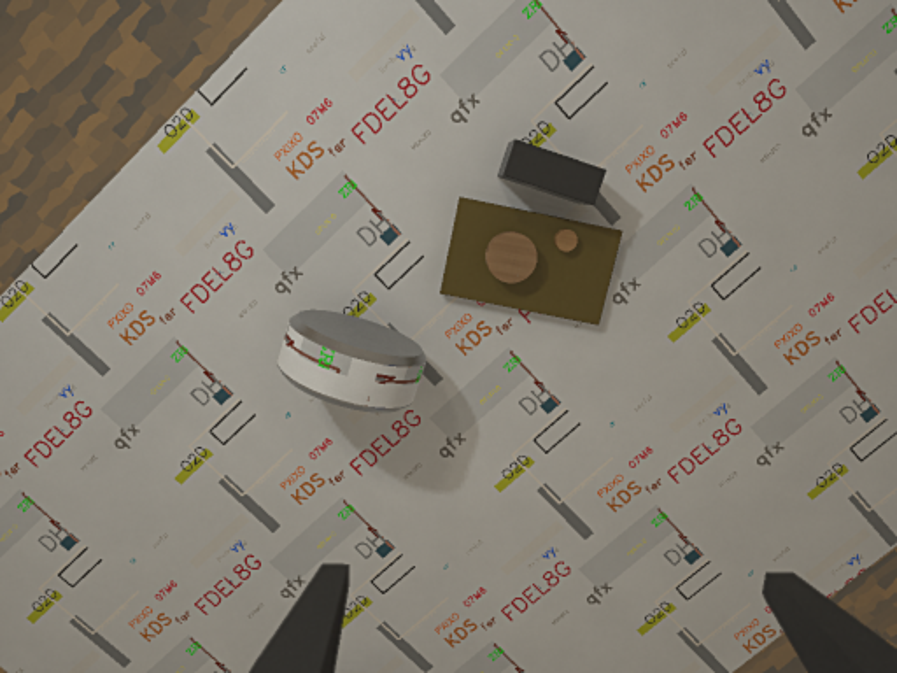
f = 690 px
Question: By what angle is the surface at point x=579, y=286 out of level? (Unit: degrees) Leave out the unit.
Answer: 0

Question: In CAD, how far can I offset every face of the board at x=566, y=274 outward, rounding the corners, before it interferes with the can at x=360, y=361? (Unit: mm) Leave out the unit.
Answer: 35

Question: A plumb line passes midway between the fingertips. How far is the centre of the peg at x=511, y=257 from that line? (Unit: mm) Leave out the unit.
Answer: 33

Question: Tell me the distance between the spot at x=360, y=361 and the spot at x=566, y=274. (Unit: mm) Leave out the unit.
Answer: 151

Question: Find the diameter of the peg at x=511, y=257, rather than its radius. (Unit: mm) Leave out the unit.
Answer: 31

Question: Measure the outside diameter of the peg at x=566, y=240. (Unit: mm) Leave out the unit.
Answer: 14

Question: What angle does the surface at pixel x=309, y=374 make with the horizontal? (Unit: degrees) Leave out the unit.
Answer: 27

